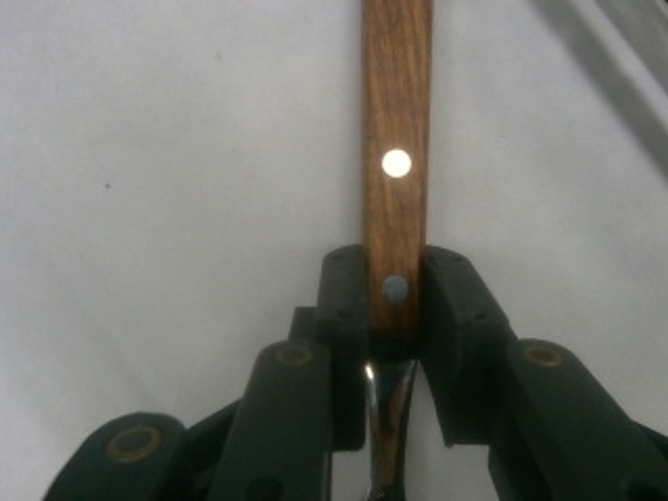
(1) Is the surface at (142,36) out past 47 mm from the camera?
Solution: Yes
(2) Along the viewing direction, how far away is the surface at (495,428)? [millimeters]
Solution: Depth: 67 mm.
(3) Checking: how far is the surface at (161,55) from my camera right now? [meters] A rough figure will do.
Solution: The depth is 0.11 m.
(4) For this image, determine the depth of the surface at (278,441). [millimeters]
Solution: 51 mm.
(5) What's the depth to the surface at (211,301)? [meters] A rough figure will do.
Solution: The camera is 0.11 m from the surface at (211,301).
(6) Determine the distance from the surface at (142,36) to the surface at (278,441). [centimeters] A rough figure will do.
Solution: I'd say 10 cm.
